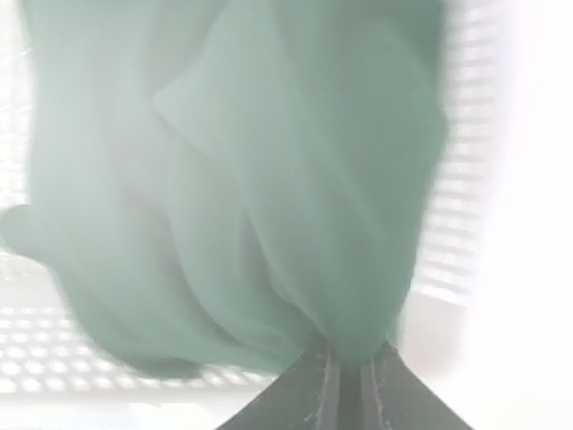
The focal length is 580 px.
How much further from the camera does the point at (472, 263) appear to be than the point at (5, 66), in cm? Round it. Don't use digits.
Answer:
Eleven centimetres
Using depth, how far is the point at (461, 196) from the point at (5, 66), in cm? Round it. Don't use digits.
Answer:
Thirty-two centimetres
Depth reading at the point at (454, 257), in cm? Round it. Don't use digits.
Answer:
Forty-five centimetres
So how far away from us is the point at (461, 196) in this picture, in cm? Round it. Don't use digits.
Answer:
Forty-four centimetres
